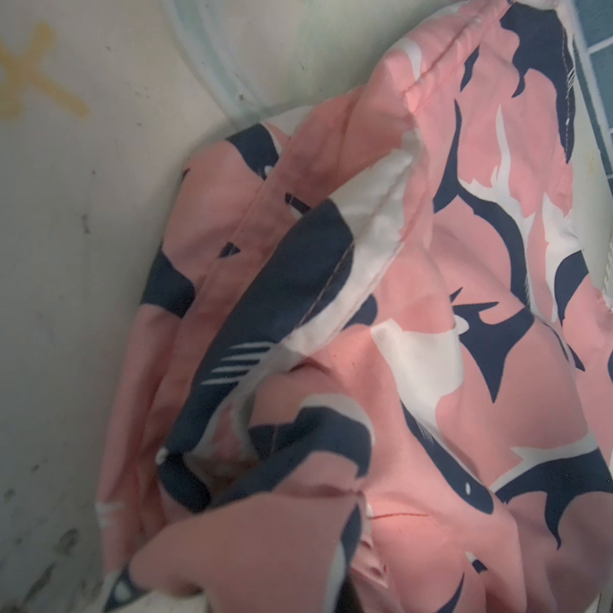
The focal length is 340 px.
| the fabric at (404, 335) relative to gripper | 3.3 centimeters to the right, then 3.4 centimeters up, then 3.5 centimeters forward. |
